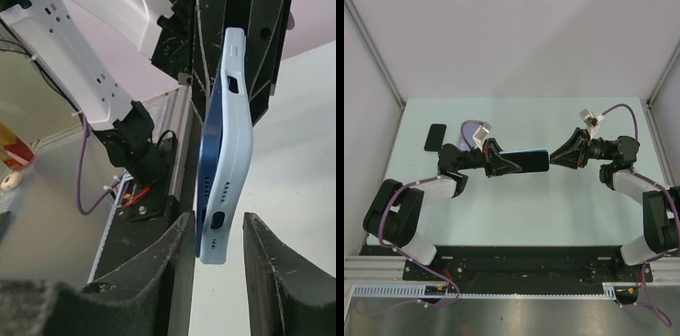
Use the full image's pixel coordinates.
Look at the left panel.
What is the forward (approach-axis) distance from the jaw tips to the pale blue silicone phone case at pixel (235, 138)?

For the fingertips to be even with the pale blue silicone phone case at pixel (235, 138), the arm must advance 1.3 cm.

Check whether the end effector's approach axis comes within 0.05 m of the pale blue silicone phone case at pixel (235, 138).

Yes

